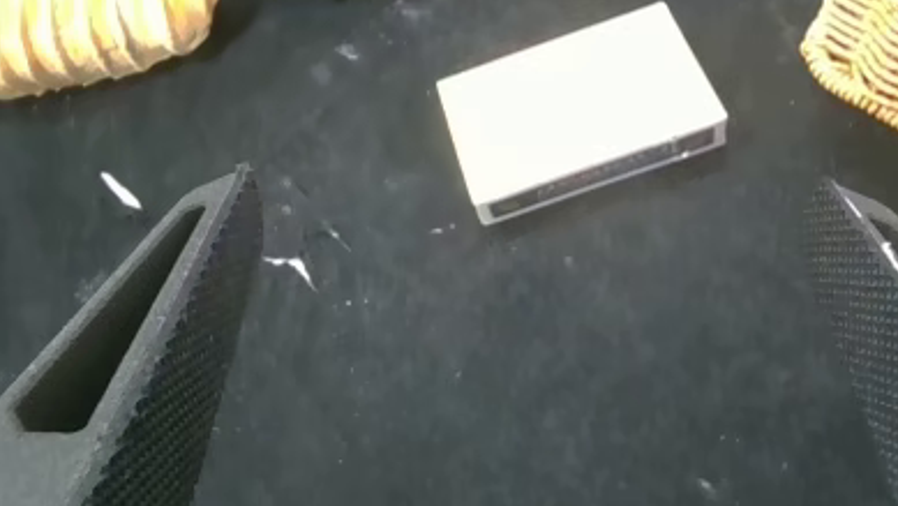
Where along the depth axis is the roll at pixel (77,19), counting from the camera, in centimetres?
I'd say 35.2 cm.
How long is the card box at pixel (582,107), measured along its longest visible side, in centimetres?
It measures roughly 9.7 cm.
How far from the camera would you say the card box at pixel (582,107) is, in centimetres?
The depth is 28.1 cm.
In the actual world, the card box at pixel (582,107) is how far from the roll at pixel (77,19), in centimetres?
approx 24.5 cm
